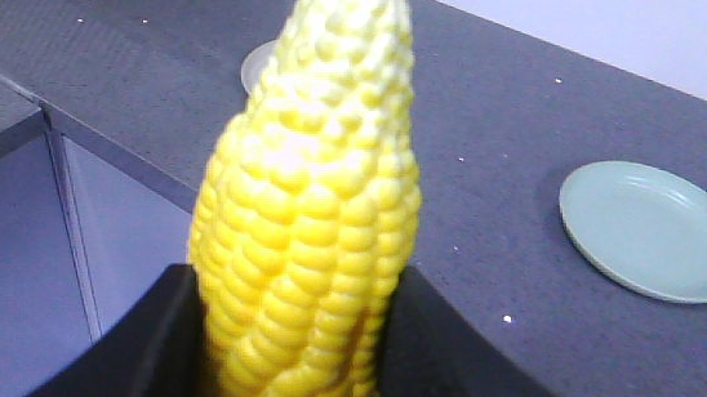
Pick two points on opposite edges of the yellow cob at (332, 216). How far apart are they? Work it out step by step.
Real size ~ 4.2 cm
Endpoints: (194, 208), (417, 222)
Size in the image = sqrt((417 - 194)**2 + (222 - 208)**2) = 223 px
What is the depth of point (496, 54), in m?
0.974
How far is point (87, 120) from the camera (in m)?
0.800
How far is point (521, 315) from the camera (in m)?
0.631
